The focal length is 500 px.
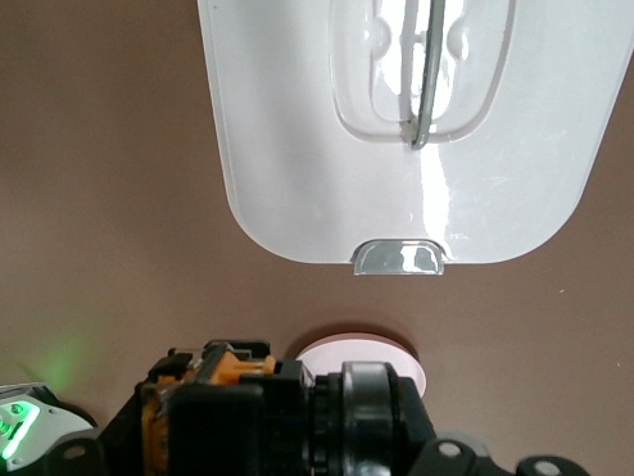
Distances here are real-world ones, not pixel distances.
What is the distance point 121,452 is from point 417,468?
69 millimetres

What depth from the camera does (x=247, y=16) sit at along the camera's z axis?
261mm

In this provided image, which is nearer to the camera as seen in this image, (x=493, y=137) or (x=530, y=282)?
(x=493, y=137)

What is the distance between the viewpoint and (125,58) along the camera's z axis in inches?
16.82

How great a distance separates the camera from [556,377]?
660 millimetres

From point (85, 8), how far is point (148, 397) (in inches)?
15.17

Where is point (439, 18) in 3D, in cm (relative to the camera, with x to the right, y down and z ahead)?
(5.7, -10.2, 22.8)

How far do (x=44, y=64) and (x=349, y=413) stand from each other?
1.463ft

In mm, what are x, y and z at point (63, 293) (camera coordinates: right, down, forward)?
(-308, 67, 598)

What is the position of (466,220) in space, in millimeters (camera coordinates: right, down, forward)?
(100, -12, 333)

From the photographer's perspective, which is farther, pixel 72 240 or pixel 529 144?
pixel 72 240

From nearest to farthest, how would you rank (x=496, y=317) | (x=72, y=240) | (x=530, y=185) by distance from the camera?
(x=530, y=185) < (x=72, y=240) < (x=496, y=317)

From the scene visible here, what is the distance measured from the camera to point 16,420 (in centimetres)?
72.8

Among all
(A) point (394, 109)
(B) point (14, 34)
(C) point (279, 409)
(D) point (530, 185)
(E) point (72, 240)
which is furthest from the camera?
(E) point (72, 240)

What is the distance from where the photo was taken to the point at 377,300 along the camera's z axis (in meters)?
0.59

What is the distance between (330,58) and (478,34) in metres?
0.08

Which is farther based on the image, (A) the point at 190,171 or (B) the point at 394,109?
(A) the point at 190,171

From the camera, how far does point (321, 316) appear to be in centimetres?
60.5

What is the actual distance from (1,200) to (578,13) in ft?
1.79

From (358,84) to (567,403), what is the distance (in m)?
0.61

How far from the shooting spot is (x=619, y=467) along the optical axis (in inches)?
30.76

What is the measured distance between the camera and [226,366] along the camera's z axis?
0.13 metres

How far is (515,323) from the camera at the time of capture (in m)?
0.60
